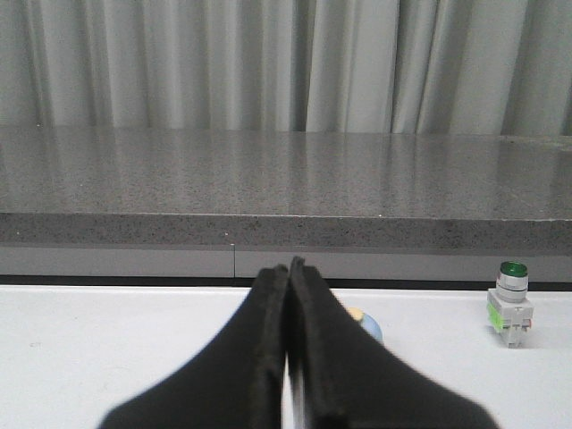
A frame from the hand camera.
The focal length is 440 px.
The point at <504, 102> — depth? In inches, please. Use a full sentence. The camera is separated from the point at <504, 102> by 44.2in.
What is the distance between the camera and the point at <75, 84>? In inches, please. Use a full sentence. The estimated depth of the point at <75, 84> from the camera is 44.4in.
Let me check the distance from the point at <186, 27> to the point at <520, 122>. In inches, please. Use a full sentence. The Euclidean distance from the point at <186, 27> to the point at <520, 122> measures 35.8in.
